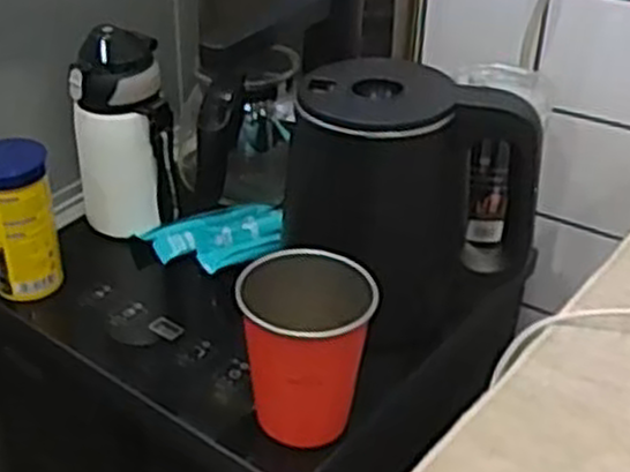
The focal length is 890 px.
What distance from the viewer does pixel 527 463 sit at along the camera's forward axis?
16.89 inches

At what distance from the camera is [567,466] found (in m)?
0.429

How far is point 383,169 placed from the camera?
0.598 m

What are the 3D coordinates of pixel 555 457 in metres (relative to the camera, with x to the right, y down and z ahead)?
(0.105, 0.100, 0.432)

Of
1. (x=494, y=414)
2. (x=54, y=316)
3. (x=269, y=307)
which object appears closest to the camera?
(x=494, y=414)

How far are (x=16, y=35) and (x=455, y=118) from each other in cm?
35.3

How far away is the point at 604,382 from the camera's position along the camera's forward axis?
18.79 inches

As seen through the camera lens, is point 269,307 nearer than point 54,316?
Yes

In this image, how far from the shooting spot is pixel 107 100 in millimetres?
680

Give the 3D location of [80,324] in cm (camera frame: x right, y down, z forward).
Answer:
(-19.4, 7.4, 71.6)

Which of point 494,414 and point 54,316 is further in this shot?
point 54,316

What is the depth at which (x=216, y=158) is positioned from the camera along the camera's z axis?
0.720 m

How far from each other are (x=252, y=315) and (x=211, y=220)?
0.245 m

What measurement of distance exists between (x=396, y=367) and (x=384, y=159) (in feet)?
0.497

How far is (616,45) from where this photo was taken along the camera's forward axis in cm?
72.9

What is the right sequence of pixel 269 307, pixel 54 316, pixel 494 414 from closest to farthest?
pixel 494 414, pixel 269 307, pixel 54 316

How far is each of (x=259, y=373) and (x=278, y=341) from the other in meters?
0.031

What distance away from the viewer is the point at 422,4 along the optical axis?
79.5cm

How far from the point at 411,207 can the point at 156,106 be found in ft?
0.696

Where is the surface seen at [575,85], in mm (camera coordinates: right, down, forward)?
(201, -120, 758)

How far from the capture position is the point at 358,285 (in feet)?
1.772

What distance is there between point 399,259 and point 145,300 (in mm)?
246
